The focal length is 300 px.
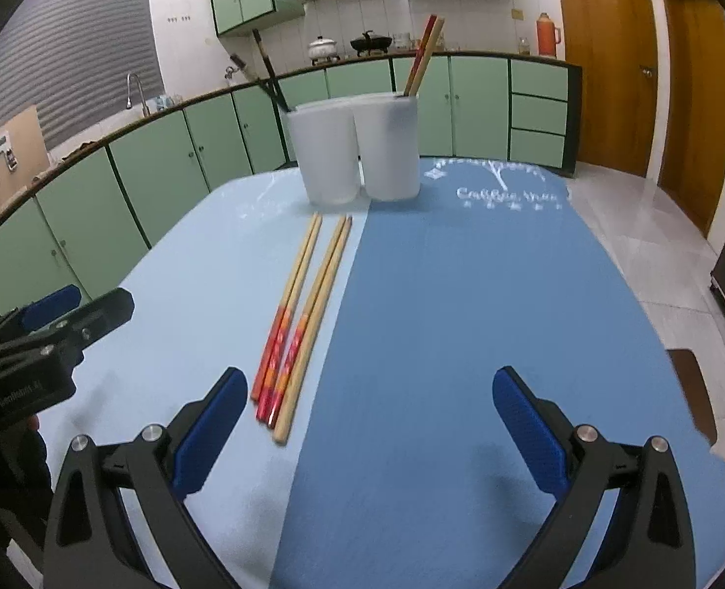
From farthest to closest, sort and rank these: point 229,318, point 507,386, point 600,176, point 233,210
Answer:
1. point 600,176
2. point 233,210
3. point 229,318
4. point 507,386

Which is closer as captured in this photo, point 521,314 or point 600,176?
point 521,314

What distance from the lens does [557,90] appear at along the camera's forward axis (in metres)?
1.188

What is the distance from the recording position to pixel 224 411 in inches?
3.49

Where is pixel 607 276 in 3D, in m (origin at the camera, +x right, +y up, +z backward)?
(0.216, 0.015, -0.200)

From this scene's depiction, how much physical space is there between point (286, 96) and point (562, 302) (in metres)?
2.326

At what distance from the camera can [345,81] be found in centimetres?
164.9

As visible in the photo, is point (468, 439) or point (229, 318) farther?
point (229, 318)

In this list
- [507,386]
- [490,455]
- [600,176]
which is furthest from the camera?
[600,176]

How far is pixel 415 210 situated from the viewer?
0.317 meters

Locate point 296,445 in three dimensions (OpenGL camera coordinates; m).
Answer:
(-0.036, -0.082, -0.146)

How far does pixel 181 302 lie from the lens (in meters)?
0.257

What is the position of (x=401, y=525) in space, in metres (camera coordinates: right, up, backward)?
(0.017, -0.106, -0.108)

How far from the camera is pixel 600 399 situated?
0.129 metres

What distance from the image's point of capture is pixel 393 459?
134 mm

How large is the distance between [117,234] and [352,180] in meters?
1.378

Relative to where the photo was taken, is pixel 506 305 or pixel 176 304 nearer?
pixel 506 305

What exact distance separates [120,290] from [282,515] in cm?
14.0

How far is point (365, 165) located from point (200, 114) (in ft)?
5.299

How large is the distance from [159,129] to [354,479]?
170.3 centimetres

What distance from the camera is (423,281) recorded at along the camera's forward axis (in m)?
0.229

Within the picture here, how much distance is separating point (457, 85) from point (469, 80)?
83mm

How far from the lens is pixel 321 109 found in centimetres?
27.5
